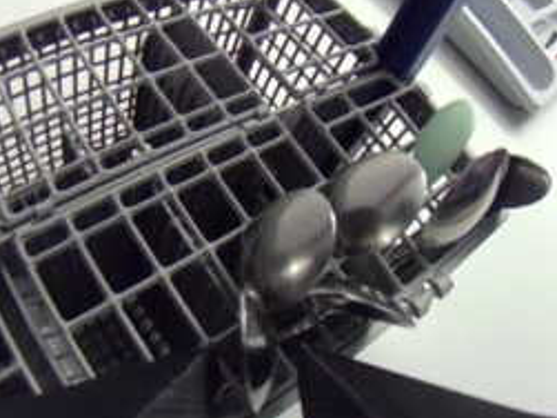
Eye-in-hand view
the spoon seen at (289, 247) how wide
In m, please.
around 0.021 m
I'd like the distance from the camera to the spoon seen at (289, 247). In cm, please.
around 11.6 cm
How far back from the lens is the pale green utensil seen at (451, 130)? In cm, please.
around 14.8 cm
